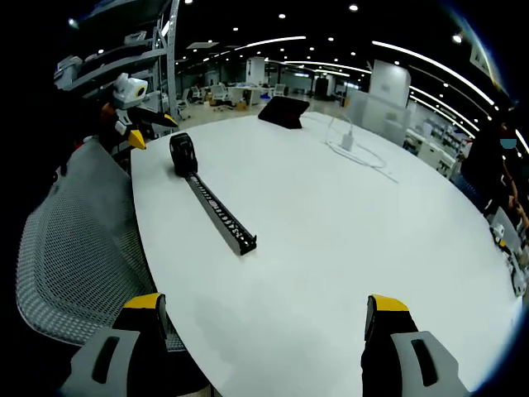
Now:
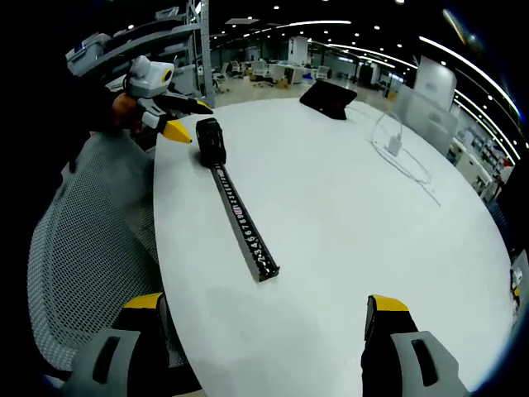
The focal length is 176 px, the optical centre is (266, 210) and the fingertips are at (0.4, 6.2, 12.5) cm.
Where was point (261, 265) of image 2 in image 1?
[240, 241]
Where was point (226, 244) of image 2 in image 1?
[209, 238]
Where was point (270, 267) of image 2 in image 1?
[249, 240]
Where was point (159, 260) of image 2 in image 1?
[148, 261]
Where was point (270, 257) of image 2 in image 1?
[247, 233]
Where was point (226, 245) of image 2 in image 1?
[210, 238]
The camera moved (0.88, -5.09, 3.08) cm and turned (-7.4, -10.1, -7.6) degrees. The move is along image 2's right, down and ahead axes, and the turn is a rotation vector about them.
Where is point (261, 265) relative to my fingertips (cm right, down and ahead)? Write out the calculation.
Same point in image 1: (240, 241)
Lens distortion: small
With the camera's turn undone = (240, 241) rotated by (7.4, 10.1, 7.6) degrees = (269, 216)
Parallax in y = 216 - 265 = -49 px
Pixels from centre = 216 - 210 = 6 px
Depth = (focal length × move down - pixels from centre × move ahead) / parallax = (176 × (-5.09) - 6 × 3.08) / (-49) = (-895.84 - 18.48) / (-49) = -914.32 / (-49) = 18.7 cm
Right of the camera ≈ -0.5 cm
Down from the camera ≈ 6.0 cm
Offset = (right, down, depth) - fingertips = (-0.5, 6.0, 18.7) - (0.4, 6.2, 12.5) = (-0.9, -0.2, 6.2) cm
Between the fingers? no
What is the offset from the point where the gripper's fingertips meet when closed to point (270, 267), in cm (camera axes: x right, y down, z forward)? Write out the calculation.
Same point in image 1: (249, 240)
Lens distortion: small
With the camera's turn undone = (249, 240) rotated by (7.4, 10.1, 7.6) degrees = (278, 217)
Parallax in y = 217 - 267 = -50 px
Pixels from centre = 217 - 210 = 7 px
Depth = (focal length × move down - pixels from centre × move ahead) / parallax = (176 × (-5.09) - 7 × 3.08) / (-50) = (-895.84 - 21.56) / (-50) = -917.4 / (-50) = 18.3 cm
Right of the camera ≈ 0.5 cm
Down from the camera ≈ 6.2 cm
Offset = (right, down, depth) - fingertips = (0.5, 6.2, 18.3) - (0.4, 6.2, 12.5) = (0.1, 0.0, 5.8) cm
Between the fingers? no
